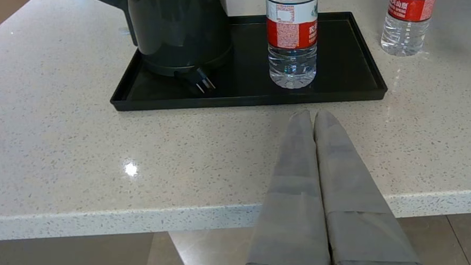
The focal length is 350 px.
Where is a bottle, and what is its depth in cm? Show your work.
Pixel: (297, 56)
Edge pixels: (267, 16), (317, 16)
Span in pixels = 317 - 267 = 50 px
True span ~ 5.9 cm
Distance = focal length * true span / span in pixels = 350 * 5.9 / 50 = 41.3 cm
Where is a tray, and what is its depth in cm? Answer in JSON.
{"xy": [349, 81], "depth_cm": 47.9}
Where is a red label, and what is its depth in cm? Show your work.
Pixel: (292, 36)
Edge pixels: (267, 33), (316, 35)
Span in pixels = sqrt((316 - 267)**2 + (35 - 33)**2) = 49 px
True span ~ 6.0 cm
Distance = focal length * true span / span in pixels = 350 * 6.0 / 49 = 42.9 cm
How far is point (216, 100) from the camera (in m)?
0.432
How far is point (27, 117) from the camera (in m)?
0.432
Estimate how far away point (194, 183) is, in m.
0.351
